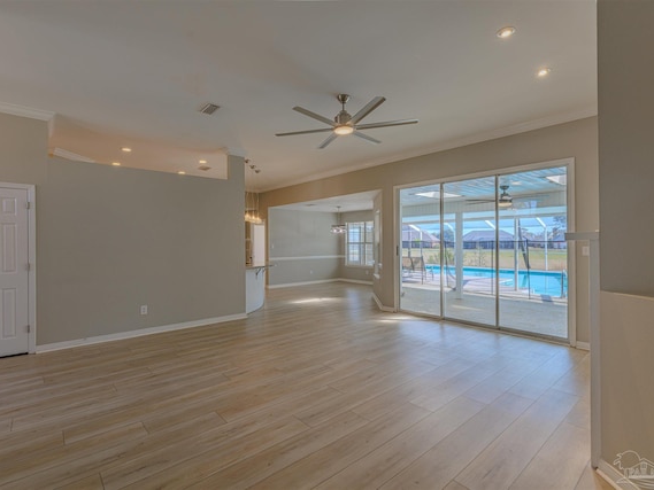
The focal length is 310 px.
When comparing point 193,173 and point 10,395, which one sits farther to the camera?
point 193,173

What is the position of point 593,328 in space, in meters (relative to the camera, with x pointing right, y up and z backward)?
(1.68, -0.53, -2.07)

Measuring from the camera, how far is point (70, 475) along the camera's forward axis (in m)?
1.82

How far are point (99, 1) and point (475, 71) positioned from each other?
335 centimetres

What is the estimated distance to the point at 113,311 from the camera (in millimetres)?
4557

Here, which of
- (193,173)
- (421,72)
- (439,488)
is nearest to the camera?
(439,488)

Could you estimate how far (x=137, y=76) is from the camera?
3.12 meters

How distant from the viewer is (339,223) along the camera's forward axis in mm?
12053

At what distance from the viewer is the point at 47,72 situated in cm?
299

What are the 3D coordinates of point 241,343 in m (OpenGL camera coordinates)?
(-1.25, -1.43, -4.44)

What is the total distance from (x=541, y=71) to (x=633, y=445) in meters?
3.32

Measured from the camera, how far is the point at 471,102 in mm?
4023

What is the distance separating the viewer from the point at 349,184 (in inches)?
293

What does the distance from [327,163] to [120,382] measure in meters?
5.50

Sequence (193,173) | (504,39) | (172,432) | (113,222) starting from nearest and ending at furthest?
(172,432) < (504,39) < (113,222) < (193,173)

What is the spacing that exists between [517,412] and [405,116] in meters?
3.66

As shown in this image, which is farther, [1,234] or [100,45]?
[1,234]

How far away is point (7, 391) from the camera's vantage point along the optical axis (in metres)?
2.87

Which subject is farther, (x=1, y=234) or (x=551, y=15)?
(x=1, y=234)

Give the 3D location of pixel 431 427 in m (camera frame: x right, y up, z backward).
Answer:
(0.80, -1.41, -2.45)

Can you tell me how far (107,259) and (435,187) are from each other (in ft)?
18.8

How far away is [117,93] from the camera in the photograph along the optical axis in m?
3.46

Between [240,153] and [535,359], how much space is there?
559 cm
